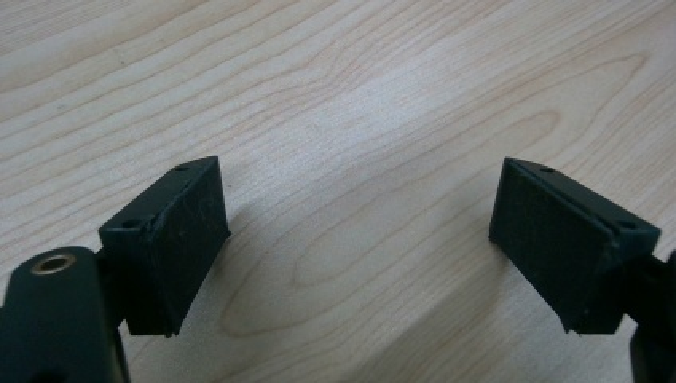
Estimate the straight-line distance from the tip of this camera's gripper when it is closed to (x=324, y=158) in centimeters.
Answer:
1.1

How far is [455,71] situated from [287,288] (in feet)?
0.314

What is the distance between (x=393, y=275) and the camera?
96 millimetres

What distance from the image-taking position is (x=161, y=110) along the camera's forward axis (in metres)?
0.117

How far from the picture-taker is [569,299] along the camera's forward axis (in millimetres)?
66

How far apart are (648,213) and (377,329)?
0.089m

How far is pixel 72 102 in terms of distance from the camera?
0.118 m

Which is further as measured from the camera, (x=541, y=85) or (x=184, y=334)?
(x=541, y=85)

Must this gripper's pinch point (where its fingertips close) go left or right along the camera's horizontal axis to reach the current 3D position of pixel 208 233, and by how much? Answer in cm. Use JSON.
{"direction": "left", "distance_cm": 3.4}

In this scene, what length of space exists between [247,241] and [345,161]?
0.038 m

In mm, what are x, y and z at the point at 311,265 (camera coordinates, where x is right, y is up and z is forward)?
(-7, -21, 97)

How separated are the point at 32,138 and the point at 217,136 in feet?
0.198

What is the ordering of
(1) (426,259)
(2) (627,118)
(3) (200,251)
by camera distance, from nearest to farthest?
(3) (200,251) < (1) (426,259) < (2) (627,118)

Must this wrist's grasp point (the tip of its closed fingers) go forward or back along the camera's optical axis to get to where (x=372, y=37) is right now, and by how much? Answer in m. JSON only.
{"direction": "forward", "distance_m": 0.025}

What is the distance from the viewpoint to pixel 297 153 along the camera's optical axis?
111mm

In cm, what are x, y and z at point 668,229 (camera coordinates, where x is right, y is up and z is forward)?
(9.8, -1.1, 10.2)

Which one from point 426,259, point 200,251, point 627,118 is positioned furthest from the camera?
point 627,118

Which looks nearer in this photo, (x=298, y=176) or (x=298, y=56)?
(x=298, y=176)

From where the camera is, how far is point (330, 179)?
0.353 feet

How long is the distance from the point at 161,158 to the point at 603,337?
13.6 centimetres

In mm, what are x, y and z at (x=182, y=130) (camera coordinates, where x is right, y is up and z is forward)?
(-52, 20, 114)

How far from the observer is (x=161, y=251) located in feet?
0.199

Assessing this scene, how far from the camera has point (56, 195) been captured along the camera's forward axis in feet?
0.342

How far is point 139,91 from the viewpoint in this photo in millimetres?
120

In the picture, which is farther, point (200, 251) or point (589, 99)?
point (589, 99)

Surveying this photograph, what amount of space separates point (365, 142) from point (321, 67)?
1.39 inches

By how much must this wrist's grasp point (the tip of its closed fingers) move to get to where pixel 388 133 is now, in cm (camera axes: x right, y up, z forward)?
(1.2, 1.5, 0.7)
